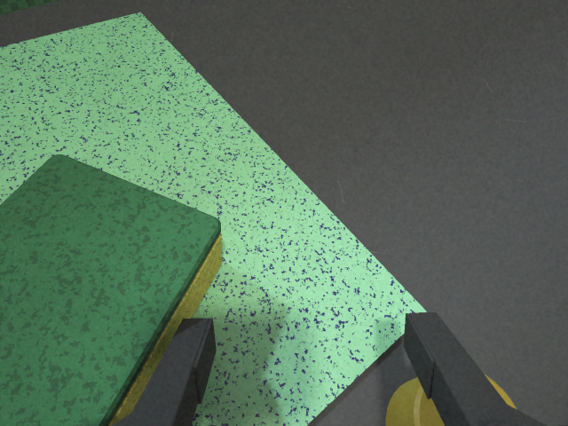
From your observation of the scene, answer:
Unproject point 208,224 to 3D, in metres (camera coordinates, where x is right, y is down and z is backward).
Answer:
(-0.028, 0.004, -0.137)

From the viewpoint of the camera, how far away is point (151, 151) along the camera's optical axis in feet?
0.642

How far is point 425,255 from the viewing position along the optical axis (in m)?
0.185

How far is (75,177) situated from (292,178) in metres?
0.101

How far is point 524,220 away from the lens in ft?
0.677

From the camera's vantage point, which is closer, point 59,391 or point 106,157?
point 59,391

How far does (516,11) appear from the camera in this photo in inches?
13.59

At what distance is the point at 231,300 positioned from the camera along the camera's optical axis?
0.157 m

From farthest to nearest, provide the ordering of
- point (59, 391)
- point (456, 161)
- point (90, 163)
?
point (456, 161)
point (90, 163)
point (59, 391)

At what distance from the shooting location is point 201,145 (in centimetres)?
20.3

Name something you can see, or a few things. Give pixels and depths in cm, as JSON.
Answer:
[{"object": "sponge", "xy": [92, 291], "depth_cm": 11.8}]

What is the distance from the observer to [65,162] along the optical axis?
0.143m

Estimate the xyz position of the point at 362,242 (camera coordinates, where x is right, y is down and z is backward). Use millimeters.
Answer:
(39, 15, -184)

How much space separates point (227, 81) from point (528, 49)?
0.837ft

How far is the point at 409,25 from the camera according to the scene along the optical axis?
1.003ft

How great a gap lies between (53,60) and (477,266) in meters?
0.265

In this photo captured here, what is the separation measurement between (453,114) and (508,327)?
14.3 centimetres

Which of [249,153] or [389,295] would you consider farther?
[249,153]
